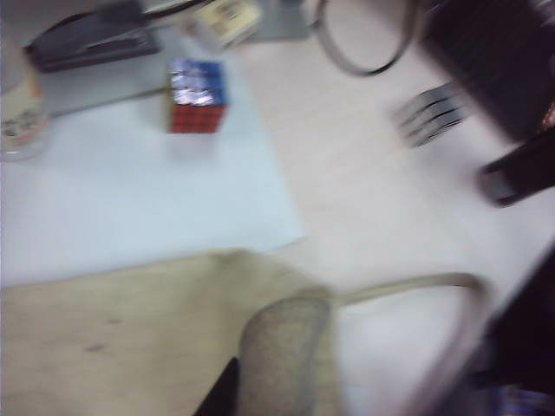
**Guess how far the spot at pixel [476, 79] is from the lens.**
It's roughly 0.674 metres from the lens.

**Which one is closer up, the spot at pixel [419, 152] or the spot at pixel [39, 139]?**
That would be the spot at pixel [39, 139].

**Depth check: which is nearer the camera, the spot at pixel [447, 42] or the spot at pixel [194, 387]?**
The nearer one is the spot at pixel [194, 387].

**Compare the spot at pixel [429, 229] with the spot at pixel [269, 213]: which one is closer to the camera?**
Pretty sure it's the spot at pixel [269, 213].

